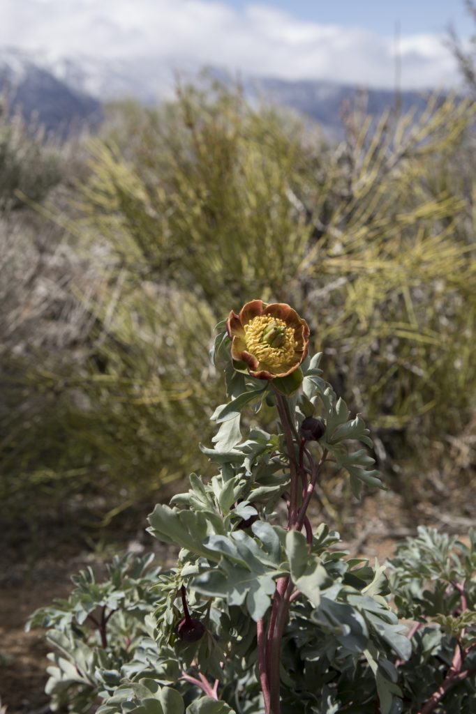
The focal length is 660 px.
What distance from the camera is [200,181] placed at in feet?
10.7

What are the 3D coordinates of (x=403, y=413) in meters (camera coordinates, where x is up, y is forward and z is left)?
(-0.32, 3.78, -0.94)

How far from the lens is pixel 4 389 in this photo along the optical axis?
3.77m

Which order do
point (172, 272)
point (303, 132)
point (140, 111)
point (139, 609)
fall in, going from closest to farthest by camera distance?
point (139, 609)
point (172, 272)
point (303, 132)
point (140, 111)

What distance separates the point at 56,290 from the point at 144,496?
4.72 ft

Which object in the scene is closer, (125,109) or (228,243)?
(228,243)

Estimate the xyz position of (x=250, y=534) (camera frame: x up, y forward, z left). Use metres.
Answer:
(-0.26, 0.97, -0.02)

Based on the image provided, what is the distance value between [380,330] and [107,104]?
25308mm

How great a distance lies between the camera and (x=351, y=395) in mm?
3631

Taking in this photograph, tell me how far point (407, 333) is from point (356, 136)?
1.19 meters

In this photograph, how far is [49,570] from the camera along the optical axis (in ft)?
11.3

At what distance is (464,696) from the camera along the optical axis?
116 cm

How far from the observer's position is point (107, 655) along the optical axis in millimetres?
1270

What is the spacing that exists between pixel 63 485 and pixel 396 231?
2547 millimetres

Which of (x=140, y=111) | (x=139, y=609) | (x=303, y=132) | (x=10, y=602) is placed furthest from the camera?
(x=140, y=111)

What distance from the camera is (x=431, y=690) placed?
1164 mm

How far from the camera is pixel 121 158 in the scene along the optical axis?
12.1 feet

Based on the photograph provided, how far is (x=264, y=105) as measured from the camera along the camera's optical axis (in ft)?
13.0

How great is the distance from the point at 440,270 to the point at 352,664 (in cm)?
244

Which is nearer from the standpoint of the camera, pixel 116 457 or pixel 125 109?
pixel 116 457

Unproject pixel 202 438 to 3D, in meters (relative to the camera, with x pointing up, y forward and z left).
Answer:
(-0.41, 3.31, 0.18)

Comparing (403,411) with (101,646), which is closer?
(101,646)

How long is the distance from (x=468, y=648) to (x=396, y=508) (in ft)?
9.15
